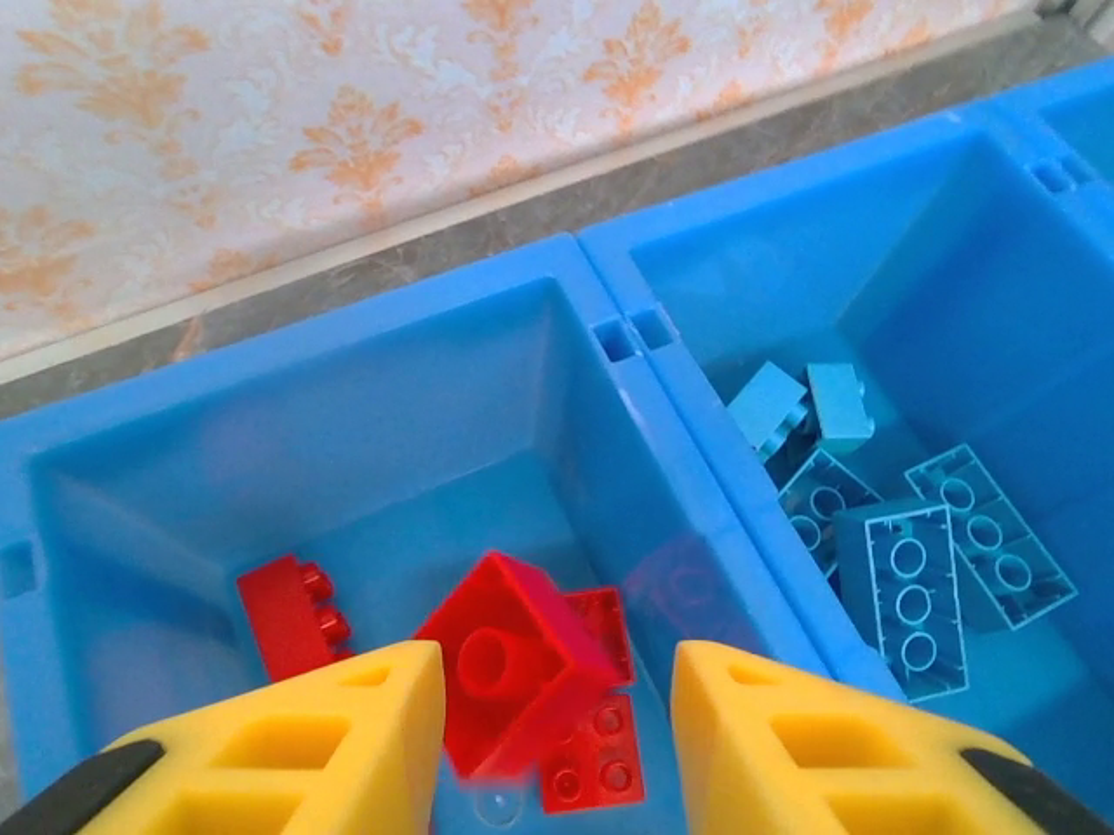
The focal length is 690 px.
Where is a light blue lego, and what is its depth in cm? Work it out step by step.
Location: (1012, 581)
Edges: (940, 455), (1029, 620)
Size in pixels = √((1029 - 940)² + (620 - 455)²) = 187 px
Physical size ≈ 6.5 cm
Depth = focal length × physical size / size in pixels = 690 × 6.5 / 187 = 24.0 cm
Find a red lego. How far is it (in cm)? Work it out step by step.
Location: (300, 630)
Edges: (253, 628), (327, 602)
Size in pixels = √((327 - 253)² + (628 - 602)²) = 78 px
Physical size ≈ 2.4 cm
Depth = focal length × physical size / size in pixels = 690 × 2.4 / 78 = 21.2 cm
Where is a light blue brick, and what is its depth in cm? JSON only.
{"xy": [822, 487], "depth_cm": 25.6}
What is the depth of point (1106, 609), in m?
0.238
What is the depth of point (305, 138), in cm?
28.5
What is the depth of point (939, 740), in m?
0.064
